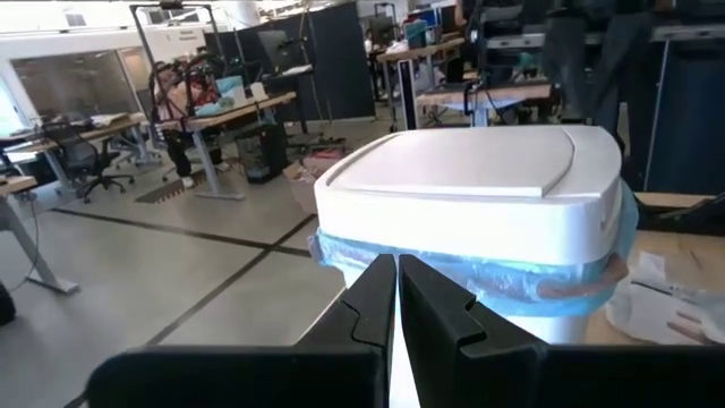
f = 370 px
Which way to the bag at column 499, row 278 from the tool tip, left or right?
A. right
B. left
A.
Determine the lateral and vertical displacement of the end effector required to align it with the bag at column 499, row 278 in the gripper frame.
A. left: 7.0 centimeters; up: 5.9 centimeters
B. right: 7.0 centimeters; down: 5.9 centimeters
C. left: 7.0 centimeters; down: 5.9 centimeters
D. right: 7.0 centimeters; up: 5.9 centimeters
B.
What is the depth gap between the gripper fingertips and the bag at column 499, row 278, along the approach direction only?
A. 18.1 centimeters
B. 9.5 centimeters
B.
